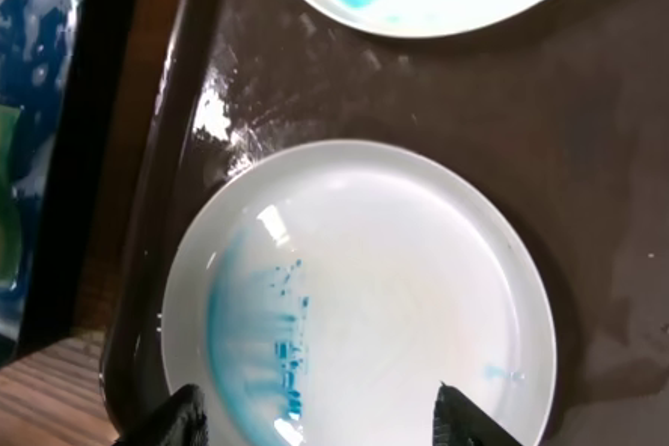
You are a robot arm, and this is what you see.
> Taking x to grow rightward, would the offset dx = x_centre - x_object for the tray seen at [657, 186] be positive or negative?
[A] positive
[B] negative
B
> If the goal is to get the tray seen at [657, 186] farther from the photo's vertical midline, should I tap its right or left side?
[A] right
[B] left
B
